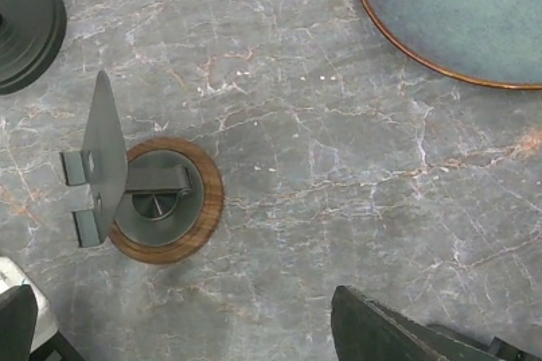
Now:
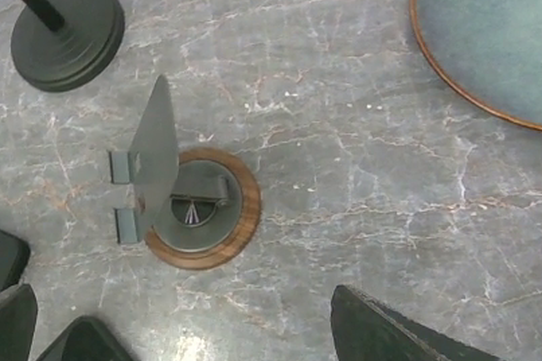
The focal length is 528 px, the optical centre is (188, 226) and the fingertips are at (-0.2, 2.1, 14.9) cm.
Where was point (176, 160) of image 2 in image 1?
[125, 157]
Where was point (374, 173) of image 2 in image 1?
[334, 145]
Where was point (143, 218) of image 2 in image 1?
[102, 219]
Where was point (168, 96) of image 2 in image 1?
[111, 91]
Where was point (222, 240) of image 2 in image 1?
[188, 231]
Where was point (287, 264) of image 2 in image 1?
[255, 248]
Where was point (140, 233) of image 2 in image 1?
[102, 234]
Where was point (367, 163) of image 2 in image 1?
[326, 136]
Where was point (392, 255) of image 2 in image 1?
[359, 227]
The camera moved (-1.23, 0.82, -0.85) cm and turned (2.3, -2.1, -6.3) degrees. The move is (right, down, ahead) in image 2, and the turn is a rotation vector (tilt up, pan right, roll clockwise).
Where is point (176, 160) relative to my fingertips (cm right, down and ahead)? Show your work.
In image 1: (125, 157)
Lens distortion: small
Corrected for the turn = (125, 157) rotated by (-2.3, 2.1, 6.3) degrees = (151, 173)
Disparity in x = 151 - 176 = -25 px
Pixels from centre = 151 - 188 = -37 px
Depth = (focal length × move right - pixels from centre × move ahead) / disparity = (528 × (-1.23) - (-37) × (-0.85)) / (-25) = (-649.44 - 31.45) / (-25) = -680.89 / (-25) = 27.2 cm
Right of the camera = (x - centre x) × depth / focal length = (176 - 188) × 27.2 / 528 = -0.6 cm
Down from the camera = (y - centre y) × depth / focal length = (160 - 226) × 27.2 / 528 = -3.4 cm
From the fingertips = (right, down, depth) - fingertips = (-0.6, -3.4, 27.2) - (-0.2, 2.1, 14.9) = (-0.4, -5.5, 12.3) cm
Between the fingers? no
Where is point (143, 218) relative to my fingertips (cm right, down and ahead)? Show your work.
In image 1: (102, 219)
Lens distortion: small
Corrected for the turn = (102, 219) rotated by (-2.3, 2.1, 6.3) degrees = (122, 232)
Disparity in x = 122 - 143 = -21 px
Pixels from centre = 122 - 188 = -66 px
Depth = (focal length × move right - pixels from centre × move ahead) / disparity = (528 × (-1.23) - (-66) × (-0.85)) / (-21) = (-649.44 - 56.1) / (-21) = -705.54 / (-21) = 33.6 cm
Right of the camera = (x - centre x) × depth / focal length = (143 - 188) × 33.6 / 528 = -2.9 cm
Down from the camera = (y - centre y) × depth / focal length = (218 - 226) × 33.6 / 528 = -0.5 cm
From the fingertips = (right, down, depth) - fingertips = (-2.9, -0.5, 33.6) - (-0.2, 2.1, 14.9) = (-2.7, -2.6, 18.7) cm
Between the fingers? no
